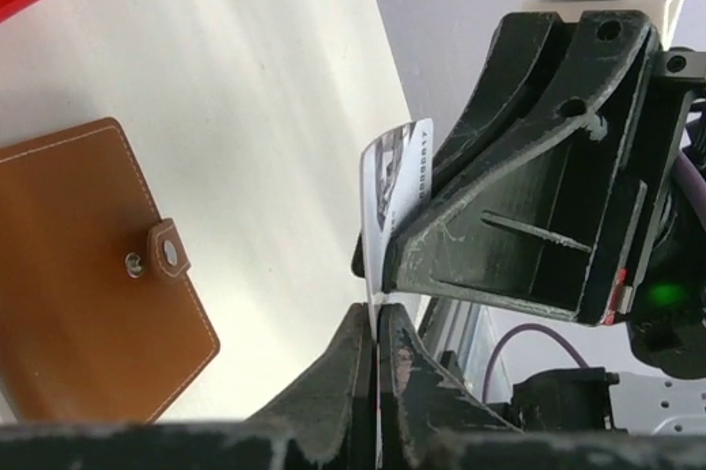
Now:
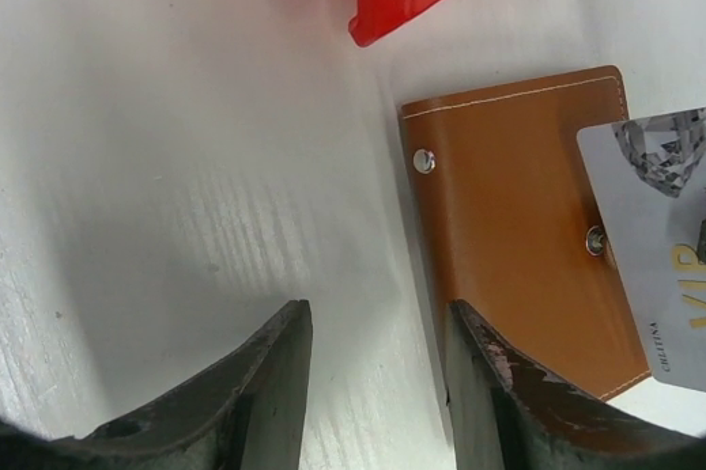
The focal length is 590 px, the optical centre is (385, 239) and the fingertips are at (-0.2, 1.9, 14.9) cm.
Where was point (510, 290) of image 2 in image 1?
[68, 327]
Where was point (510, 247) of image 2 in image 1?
[58, 290]
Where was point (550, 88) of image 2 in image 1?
[56, 144]
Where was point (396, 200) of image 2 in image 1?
out of view
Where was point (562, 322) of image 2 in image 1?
[126, 341]
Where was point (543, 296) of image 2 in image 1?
[102, 324]
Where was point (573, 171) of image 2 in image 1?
[99, 212]
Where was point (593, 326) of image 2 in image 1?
[155, 336]
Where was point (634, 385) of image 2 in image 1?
[207, 364]
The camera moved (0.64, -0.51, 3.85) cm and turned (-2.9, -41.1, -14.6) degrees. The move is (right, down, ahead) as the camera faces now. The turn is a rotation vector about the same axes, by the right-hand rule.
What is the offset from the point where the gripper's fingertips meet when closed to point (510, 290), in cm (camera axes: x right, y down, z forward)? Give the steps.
Match in image 1: (68, 327)
Lens distortion: small
Corrected for the turn = (68, 327) rotated by (2.9, 41.1, 14.6) degrees = (509, 267)
Disparity in y = 267 - 290 = -23 px
Pixels from centre = 267 - 239 = 28 px
Depth = (focal length * move down - pixels from centre * move ahead) / disparity = (590 * (-0.51) - 28 * 3.85) / (-23) = (-300.9 - 107.8) / (-23) = -408.7 / (-23) = 17.8 cm
Right of the camera = (x - centre x) * depth / focal length = (510 - 385) * 17.8 / 590 = 3.8 cm
Down from the camera = (y - centre y) * depth / focal length = (290 - 239) * 17.8 / 590 = 1.5 cm
Offset = (right, down, depth) - fingertips = (3.8, 1.5, 17.8) - (-0.2, 1.9, 14.9) = (4.0, -0.4, 2.9) cm
Between the fingers? no
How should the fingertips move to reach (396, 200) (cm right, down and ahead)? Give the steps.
Match in image 1: out of view, so can't triangulate
Estimated depth ≈ 16.5 cm
Right of the camera = (x - centre x) * depth / focal length = (396 - 385) * 16.5 / 590 = 0.3 cm
Down from the camera = (y - centre y) * depth / focal length = (200 - 239) * 16.5 / 590 = -1.1 cm
Offset = (right, down, depth) - fingertips = (0.3, -1.1, 16.5) - (-0.2, 1.9, 14.9) = (0.5, -3.0, 1.6) cm
Between the fingers? no
